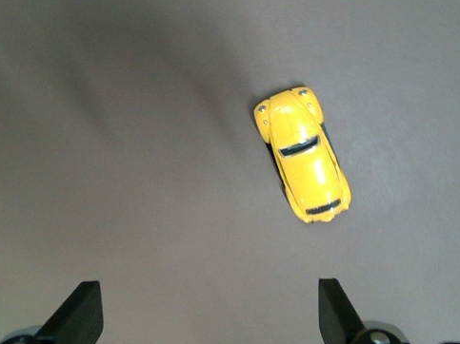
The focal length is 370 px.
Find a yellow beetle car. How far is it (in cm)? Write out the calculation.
Position in the image: (289, 118)
Edges: (279, 93), (331, 219)
Span in the image = sqrt((331 - 279)^2 + (219 - 93)^2) = 136 px
Physical span: about 9.5 cm
Distance from the camera = focal length * physical span / span in the image = 370 * 9.5 / 136 = 25.8 cm
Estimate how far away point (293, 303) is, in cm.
31.5
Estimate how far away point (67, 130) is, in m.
0.289
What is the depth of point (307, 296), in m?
0.312
